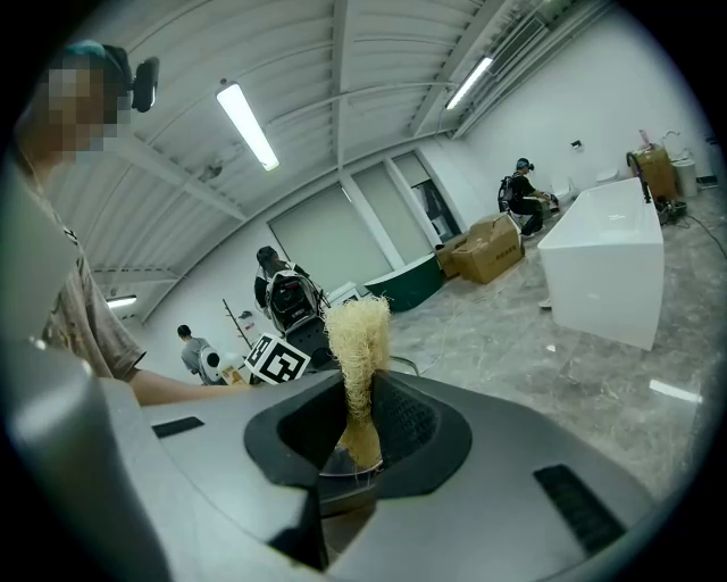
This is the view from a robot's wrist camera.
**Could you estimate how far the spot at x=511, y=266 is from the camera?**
~1.82 m

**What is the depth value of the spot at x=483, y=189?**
~3.19 m

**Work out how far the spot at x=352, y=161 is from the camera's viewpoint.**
~2.95 m

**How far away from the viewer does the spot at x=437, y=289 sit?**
~2.63 m

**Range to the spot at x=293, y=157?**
~2.16 m

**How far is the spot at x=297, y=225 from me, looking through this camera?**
~3.00 m

